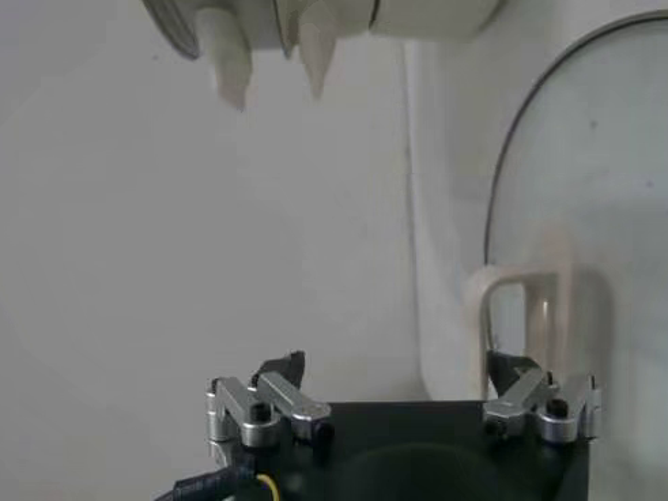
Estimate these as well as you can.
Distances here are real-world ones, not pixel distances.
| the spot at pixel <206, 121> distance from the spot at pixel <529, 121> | 44.3 centimeters |
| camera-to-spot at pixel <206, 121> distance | 59.9 centimeters |
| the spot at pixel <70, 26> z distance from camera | 57.2 centimeters |
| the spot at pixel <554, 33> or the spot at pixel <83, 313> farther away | The spot at pixel <83, 313> |
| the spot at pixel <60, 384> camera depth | 64.5 centimeters |
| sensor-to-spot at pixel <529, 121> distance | 27.4 centimeters |
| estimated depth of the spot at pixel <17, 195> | 60.3 centimeters |
